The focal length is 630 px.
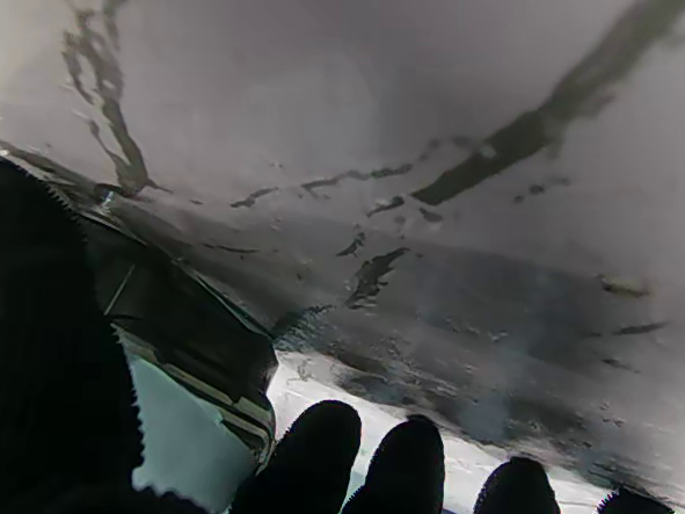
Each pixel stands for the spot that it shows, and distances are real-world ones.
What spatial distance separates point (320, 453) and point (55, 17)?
0.102m

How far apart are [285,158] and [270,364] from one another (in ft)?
0.293

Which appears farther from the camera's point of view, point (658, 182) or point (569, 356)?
point (569, 356)

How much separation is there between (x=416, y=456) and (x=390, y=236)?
0.082 m

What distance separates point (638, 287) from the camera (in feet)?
0.201

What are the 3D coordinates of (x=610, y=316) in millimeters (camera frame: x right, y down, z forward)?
(30, 7, 70)

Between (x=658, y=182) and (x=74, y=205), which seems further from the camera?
(x=74, y=205)

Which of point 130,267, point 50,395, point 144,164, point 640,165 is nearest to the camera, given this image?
point 640,165

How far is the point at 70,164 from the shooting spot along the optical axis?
0.333ft

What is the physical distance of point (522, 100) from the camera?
0.045 meters

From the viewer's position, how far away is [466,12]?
0.040 meters

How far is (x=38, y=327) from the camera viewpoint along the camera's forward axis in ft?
0.229

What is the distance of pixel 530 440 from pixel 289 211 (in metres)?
0.086

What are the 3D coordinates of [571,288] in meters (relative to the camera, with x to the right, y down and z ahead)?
(0.025, 0.003, 0.068)

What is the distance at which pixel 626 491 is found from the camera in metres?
0.142

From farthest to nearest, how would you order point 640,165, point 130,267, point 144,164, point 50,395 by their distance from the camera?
point 130,267 → point 144,164 → point 50,395 → point 640,165

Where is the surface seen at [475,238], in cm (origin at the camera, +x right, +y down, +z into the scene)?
(1.4, -0.2, 6.6)

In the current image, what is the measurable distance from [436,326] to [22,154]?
2.92 inches

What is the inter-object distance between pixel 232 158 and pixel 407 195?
2.2 centimetres

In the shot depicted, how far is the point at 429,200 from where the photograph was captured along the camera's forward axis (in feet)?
0.207

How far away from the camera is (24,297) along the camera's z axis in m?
0.071

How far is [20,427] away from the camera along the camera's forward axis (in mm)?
62

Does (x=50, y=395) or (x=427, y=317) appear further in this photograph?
(x=427, y=317)
